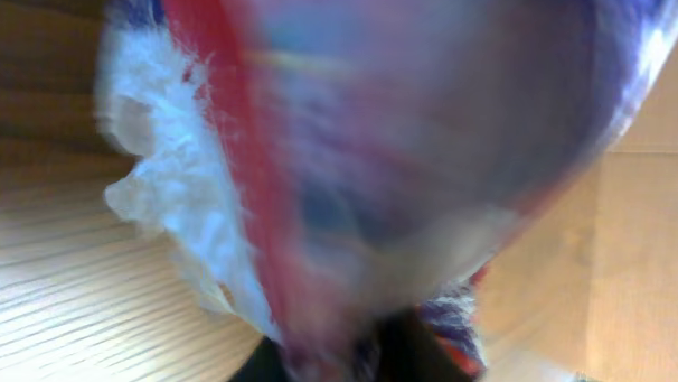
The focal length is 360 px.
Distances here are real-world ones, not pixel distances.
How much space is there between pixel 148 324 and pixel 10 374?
41 mm

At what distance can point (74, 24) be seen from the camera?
11.9cm

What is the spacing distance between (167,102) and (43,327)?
86 millimetres

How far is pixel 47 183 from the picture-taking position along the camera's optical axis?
0.388 feet

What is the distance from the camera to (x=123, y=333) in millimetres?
137

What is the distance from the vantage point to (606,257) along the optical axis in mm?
572

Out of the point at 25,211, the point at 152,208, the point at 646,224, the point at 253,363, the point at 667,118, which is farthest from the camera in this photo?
the point at 646,224

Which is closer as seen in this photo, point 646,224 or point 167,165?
point 167,165

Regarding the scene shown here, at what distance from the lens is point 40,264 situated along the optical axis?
4.70 inches

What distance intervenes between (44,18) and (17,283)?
85 mm

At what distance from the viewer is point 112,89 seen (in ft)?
0.405

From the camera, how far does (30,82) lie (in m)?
0.113

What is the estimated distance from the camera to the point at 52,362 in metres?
0.124

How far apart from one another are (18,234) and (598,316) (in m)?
0.740

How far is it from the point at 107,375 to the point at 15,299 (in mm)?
43

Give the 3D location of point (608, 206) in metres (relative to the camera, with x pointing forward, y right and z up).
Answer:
(0.560, 0.421, -0.025)

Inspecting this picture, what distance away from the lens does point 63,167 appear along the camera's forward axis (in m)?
0.121

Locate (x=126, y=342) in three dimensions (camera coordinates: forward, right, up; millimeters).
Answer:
(139, -82, -58)

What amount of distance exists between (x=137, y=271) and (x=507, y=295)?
35.1 cm

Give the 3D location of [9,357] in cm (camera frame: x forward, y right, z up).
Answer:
(11.6, -10.6, -5.4)

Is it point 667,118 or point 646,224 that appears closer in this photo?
point 667,118

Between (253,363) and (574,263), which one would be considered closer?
(253,363)

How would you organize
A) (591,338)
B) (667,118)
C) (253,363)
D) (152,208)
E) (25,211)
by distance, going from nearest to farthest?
(253,363) → (25,211) → (152,208) → (667,118) → (591,338)
